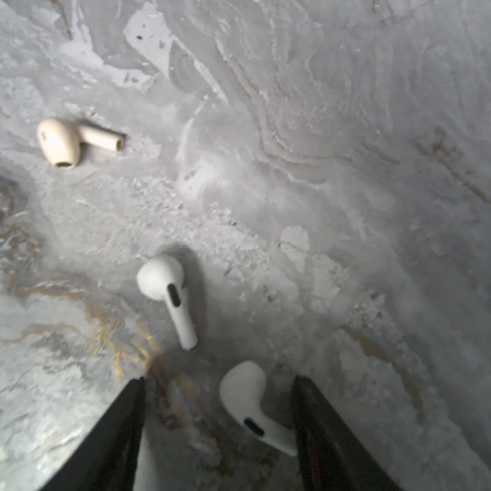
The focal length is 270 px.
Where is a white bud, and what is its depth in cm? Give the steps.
Position in the image: (243, 399)
Opposite edges: (233, 367), (273, 447)
Apparent span = sqrt((273 - 233)^2 + (447 - 367)^2) = 89 px
Real span ≈ 3.0 cm
Distance = focal length * real span / apparent span = 270 * 3.0 / 89 = 9.1 cm
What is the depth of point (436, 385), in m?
0.098
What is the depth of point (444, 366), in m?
0.099
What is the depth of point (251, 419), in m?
0.092
